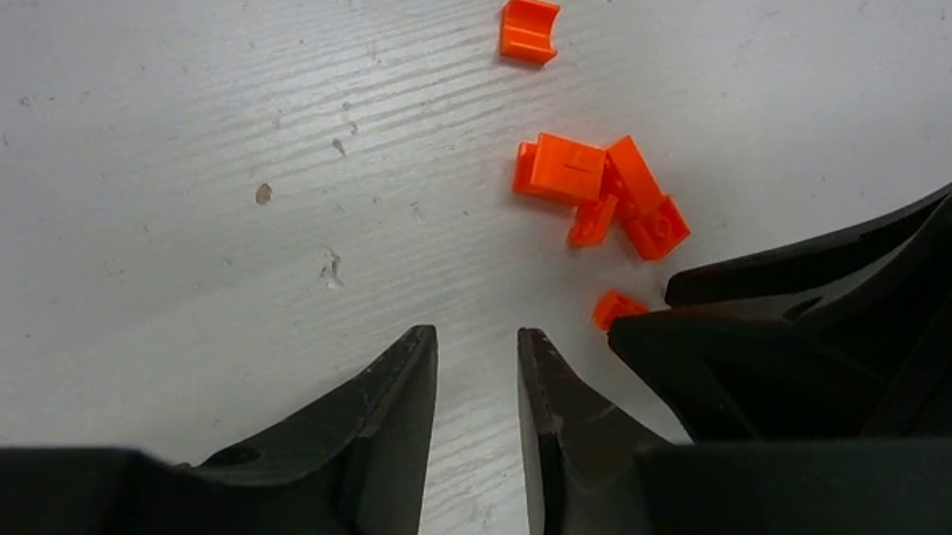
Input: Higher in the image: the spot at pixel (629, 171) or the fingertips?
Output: the spot at pixel (629, 171)
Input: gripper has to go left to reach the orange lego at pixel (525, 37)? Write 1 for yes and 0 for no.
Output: 0
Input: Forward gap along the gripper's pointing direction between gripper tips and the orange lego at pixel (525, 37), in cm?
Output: ~9.7 centimeters
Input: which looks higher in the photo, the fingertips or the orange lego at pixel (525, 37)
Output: the orange lego at pixel (525, 37)
